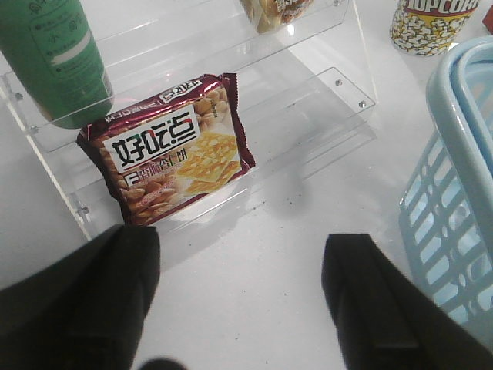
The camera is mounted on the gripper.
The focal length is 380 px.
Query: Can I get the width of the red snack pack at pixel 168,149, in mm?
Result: around 136 millimeters
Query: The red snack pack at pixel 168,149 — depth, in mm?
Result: around 338 millimeters
